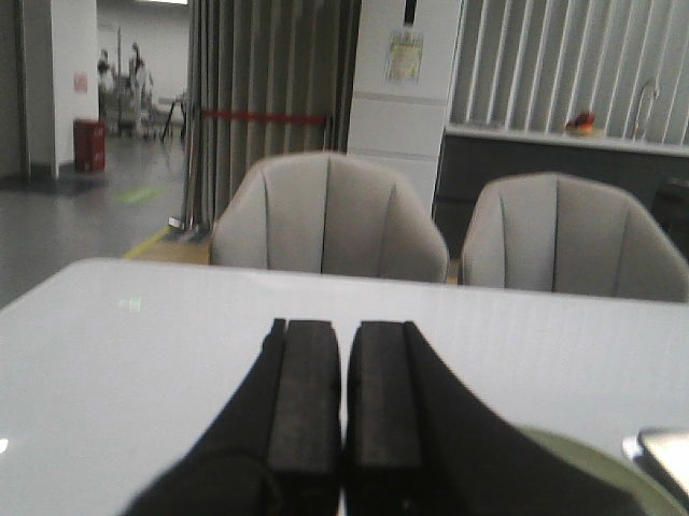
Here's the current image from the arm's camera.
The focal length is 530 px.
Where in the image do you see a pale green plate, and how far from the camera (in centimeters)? (603, 464), 42.4 cm
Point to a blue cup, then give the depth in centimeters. I can't spot any blue cup.
